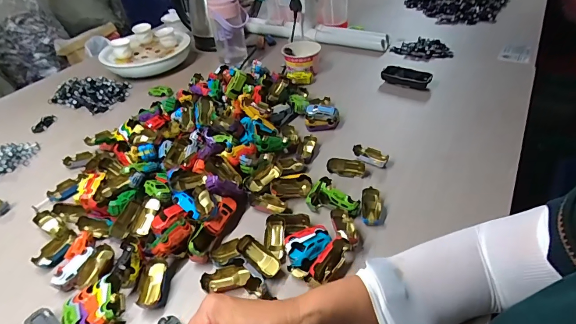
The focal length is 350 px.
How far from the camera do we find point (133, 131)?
674 millimetres

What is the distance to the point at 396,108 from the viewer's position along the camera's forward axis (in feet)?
2.46

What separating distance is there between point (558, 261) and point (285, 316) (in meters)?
0.23

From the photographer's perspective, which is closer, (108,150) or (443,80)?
(108,150)

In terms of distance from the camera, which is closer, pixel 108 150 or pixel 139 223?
pixel 139 223

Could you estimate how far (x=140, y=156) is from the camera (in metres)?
0.62

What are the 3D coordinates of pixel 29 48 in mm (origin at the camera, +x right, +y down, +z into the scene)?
(-1432, -630, 1945)

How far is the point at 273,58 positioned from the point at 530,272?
0.81 metres

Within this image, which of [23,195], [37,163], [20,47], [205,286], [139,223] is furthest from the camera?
[20,47]

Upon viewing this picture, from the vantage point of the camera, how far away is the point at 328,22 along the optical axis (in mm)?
1003

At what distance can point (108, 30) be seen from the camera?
1.99m

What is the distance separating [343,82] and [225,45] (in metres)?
0.34

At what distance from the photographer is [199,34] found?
105.7 centimetres

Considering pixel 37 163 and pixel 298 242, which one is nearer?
pixel 298 242

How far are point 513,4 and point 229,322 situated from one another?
1041 mm

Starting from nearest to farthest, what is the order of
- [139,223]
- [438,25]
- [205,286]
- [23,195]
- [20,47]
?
[205,286] < [139,223] < [23,195] < [438,25] < [20,47]

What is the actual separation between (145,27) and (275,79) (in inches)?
19.44

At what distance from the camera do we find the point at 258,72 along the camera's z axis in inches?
32.38

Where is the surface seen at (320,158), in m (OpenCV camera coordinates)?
(0.058, -0.007, 0.634)

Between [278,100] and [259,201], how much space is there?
281 millimetres

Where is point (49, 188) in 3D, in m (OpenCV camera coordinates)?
(-0.439, 0.048, 0.646)

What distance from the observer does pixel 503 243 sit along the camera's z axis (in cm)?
35.8

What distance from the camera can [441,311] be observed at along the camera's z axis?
350 mm
